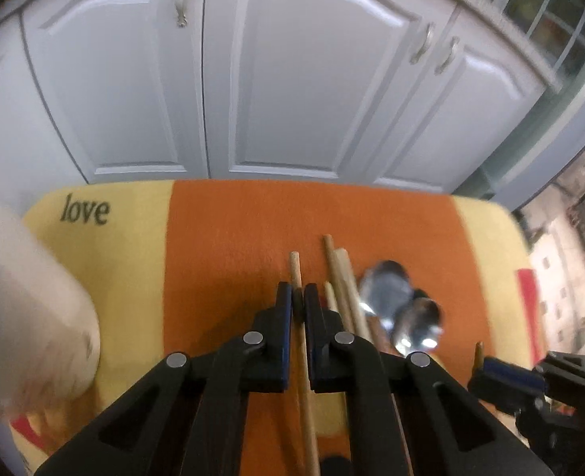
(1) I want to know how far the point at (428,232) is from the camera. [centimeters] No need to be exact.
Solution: Depth: 19 cm.
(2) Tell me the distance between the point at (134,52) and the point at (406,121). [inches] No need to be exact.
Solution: Around 25 in, point to point.
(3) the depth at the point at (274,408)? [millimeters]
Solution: About 115 mm.
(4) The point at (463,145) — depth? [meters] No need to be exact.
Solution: Depth: 0.59 m.
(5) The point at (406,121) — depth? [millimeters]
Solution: 523 mm or so.
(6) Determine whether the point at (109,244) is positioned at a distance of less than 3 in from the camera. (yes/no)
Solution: no
